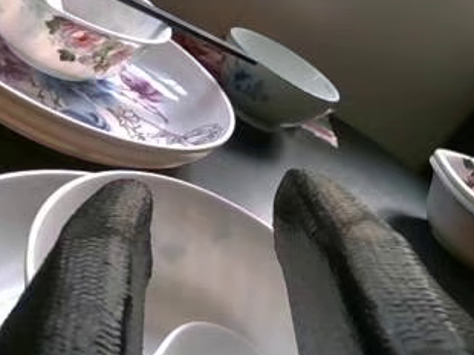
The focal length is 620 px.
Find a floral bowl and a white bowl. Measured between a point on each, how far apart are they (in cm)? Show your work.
Floral bowl: pixel (74, 34), depth ~ 35.0 cm
White bowl: pixel (277, 92), depth ~ 48.3 cm
Difference across the image ~ 14.2 cm
Depth difference = 48.3 - 35.0 = 13.3 cm
Straight-line distance = sqrt(difference across the image**2 + depth difference**2) = sqrt(14.2**2 + 13.3**2) = 19.5 cm
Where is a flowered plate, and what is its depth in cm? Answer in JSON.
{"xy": [159, 115], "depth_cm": 42.2}
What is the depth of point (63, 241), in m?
0.078
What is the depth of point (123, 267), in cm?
7.2
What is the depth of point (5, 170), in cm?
29.8
